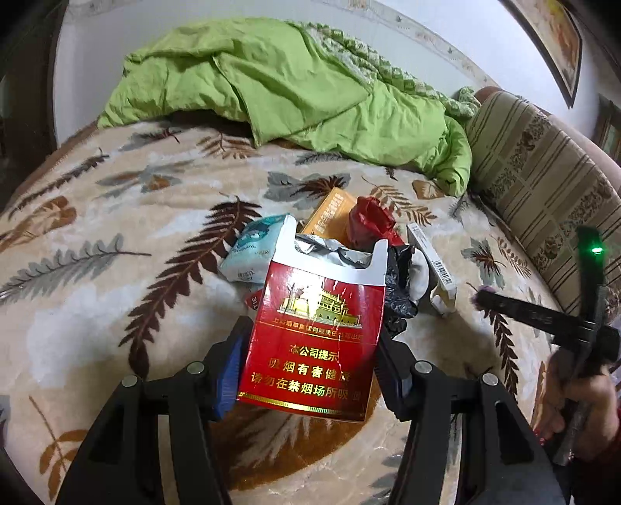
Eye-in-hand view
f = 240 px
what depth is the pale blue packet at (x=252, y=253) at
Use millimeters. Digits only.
190
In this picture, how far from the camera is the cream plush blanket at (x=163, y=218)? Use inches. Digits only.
9.0
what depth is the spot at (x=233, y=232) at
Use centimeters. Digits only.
24.7
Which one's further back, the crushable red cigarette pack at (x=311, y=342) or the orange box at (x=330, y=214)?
orange box
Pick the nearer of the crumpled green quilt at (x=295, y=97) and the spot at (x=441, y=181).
crumpled green quilt at (x=295, y=97)
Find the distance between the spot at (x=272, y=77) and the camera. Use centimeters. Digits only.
37.3
